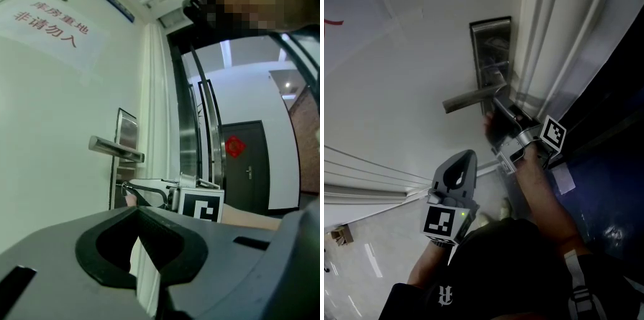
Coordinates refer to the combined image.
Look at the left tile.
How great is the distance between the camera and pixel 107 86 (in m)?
0.217

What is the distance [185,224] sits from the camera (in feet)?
0.260

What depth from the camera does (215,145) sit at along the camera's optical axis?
564 mm

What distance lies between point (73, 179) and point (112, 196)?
0.321 feet

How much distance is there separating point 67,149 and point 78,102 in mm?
96

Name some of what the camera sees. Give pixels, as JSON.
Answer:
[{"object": "dark door", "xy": [246, 162]}]

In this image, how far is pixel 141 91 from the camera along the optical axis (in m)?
0.338

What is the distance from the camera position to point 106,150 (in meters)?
0.150

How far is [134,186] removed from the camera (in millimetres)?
227

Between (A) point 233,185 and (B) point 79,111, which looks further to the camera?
(A) point 233,185

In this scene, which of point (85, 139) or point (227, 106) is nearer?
point (85, 139)

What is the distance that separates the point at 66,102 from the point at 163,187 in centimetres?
24.9

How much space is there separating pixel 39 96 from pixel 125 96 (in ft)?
0.726

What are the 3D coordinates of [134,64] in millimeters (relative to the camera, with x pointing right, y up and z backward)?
(-77, 355, -312)

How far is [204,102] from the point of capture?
1721mm

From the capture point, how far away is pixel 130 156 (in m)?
0.200

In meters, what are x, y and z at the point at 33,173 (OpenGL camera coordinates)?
(-0.184, -0.024, -0.093)

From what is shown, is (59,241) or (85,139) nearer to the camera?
(59,241)
